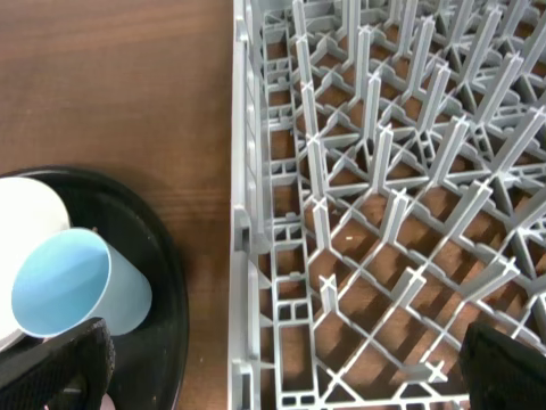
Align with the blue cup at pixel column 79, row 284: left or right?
Left!
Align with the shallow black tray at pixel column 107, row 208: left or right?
Left!
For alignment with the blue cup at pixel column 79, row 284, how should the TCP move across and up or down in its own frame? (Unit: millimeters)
To center the blue cup at pixel column 79, row 284 on the tool axis, the gripper moves 173 mm to the left and 117 mm down.
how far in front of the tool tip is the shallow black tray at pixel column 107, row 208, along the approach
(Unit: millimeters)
Roughly 271 mm ahead of the tips.
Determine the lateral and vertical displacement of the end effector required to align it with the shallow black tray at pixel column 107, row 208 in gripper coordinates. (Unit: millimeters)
Move the gripper 185 mm to the left and 92 mm down.
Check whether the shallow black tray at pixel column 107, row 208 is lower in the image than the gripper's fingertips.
No.
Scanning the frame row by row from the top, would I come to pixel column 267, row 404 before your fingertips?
No.
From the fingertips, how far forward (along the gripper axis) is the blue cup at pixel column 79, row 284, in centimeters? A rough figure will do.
Still 18 cm.
